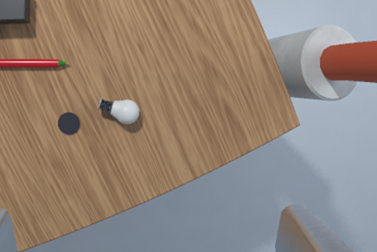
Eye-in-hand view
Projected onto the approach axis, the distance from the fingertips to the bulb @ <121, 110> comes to 28.0 cm.
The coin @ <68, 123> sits 31.1 cm from the gripper's fingertips.
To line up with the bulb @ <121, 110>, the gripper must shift left.
